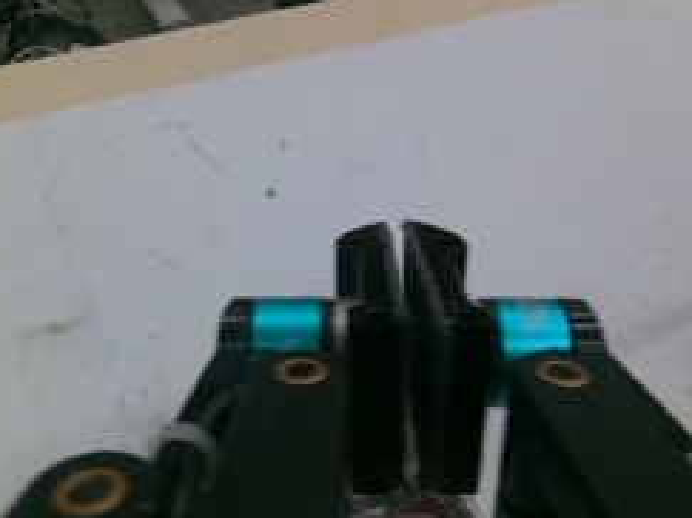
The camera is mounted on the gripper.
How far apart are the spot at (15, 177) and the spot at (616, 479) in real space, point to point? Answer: Approx. 29.3 centimetres.
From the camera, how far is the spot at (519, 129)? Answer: Approx. 33.9 centimetres.
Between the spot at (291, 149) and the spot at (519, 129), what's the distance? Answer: Approx. 12.6 centimetres.
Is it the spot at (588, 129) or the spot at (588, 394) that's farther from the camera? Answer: The spot at (588, 129).
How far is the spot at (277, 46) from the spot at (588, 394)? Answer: Approx. 34.2 centimetres.
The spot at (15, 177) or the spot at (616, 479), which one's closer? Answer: The spot at (616, 479).
